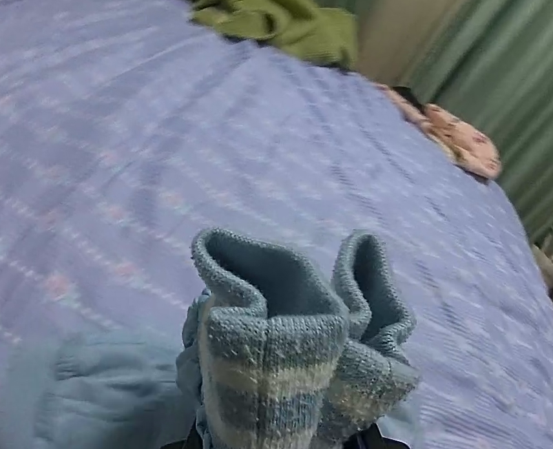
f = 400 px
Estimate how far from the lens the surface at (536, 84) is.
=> That's 63.8in.
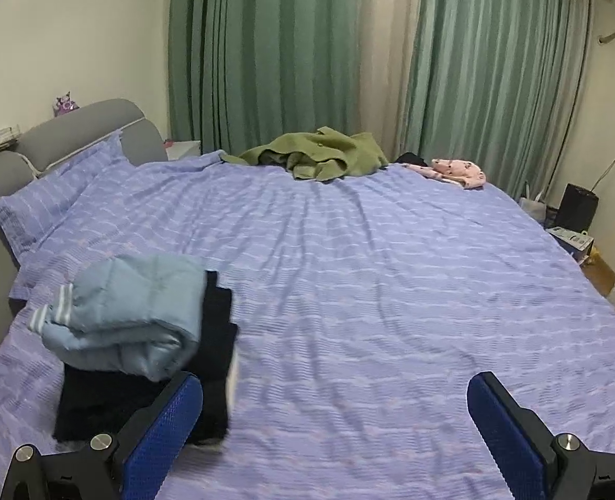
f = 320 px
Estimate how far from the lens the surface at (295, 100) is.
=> That's 84.8in.
